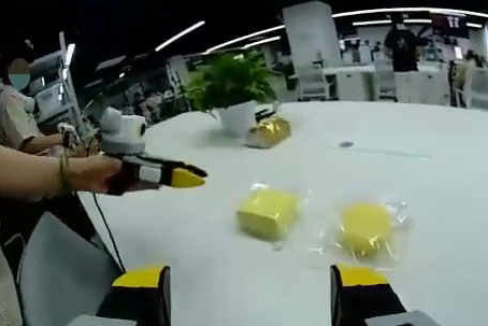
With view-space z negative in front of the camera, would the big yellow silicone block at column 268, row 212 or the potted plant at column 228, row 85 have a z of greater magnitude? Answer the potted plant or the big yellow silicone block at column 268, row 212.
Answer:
The potted plant.
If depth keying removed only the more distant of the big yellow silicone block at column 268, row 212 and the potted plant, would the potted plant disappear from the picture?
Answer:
Yes.
